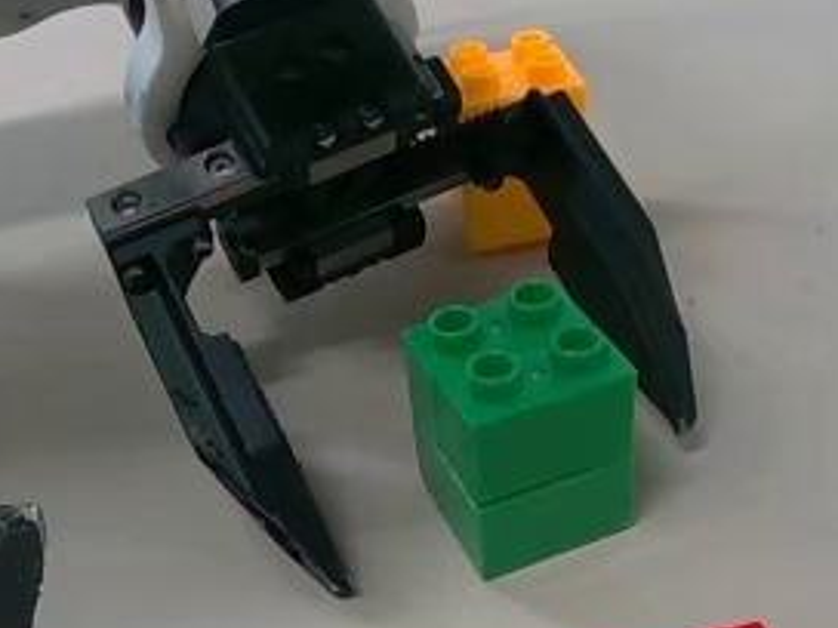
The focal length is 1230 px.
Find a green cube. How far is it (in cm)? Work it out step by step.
Position in the image: (525, 395)
Endpoints: (415, 415), (628, 363)
Apparent size = √((628 - 415)² + (415 - 363)²) = 219 px
Physical size ≈ 3.7 cm
Depth = focal length · physical size / apparent size = 1230 · 3.7 / 219 = 20.8 cm
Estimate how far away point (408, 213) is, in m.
0.26
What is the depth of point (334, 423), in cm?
25.2
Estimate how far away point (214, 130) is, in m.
0.23
